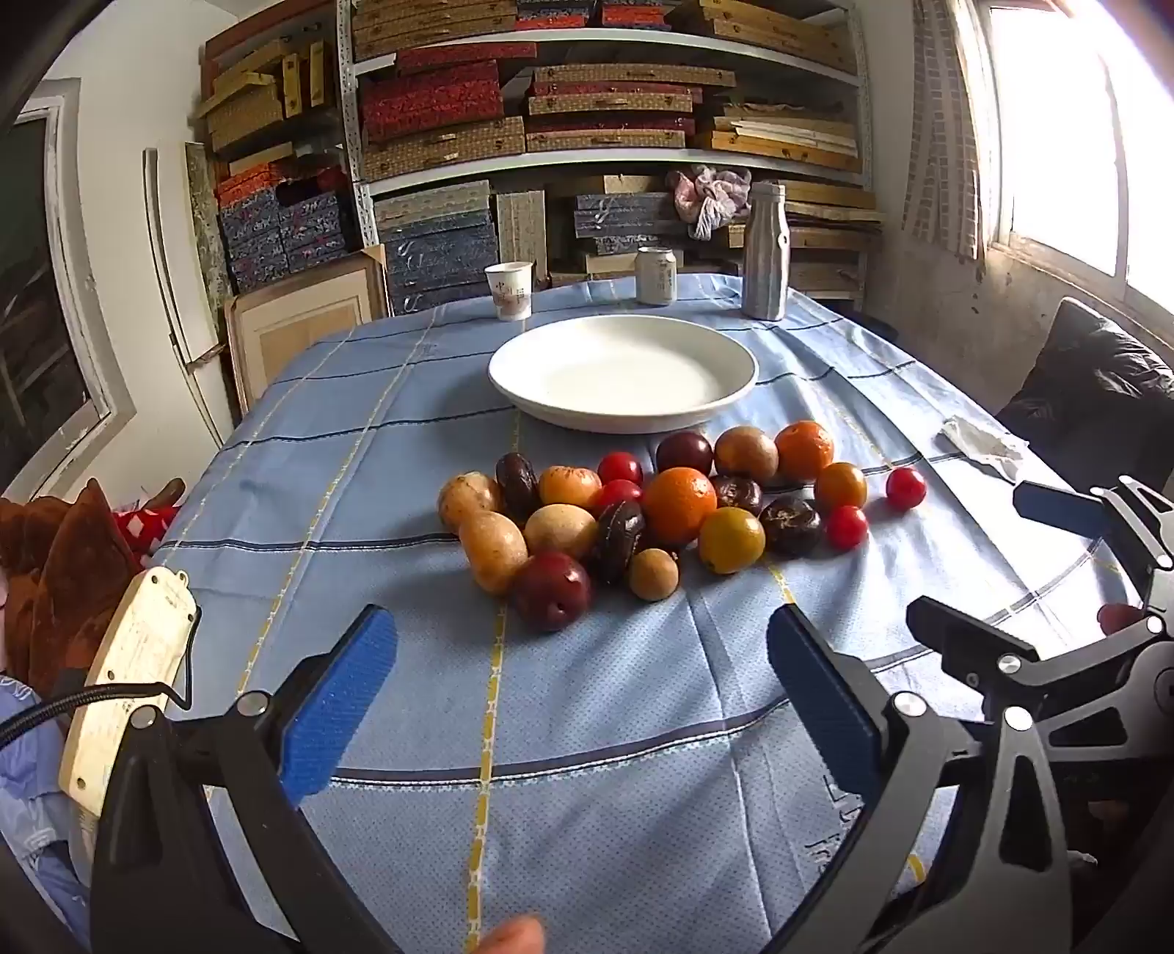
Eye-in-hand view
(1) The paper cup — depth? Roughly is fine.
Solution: 61 cm
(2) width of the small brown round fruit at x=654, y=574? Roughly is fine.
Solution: 3 cm
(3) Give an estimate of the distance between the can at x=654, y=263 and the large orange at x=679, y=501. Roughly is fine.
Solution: 51 cm
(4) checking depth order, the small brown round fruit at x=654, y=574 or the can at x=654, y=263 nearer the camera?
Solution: The small brown round fruit
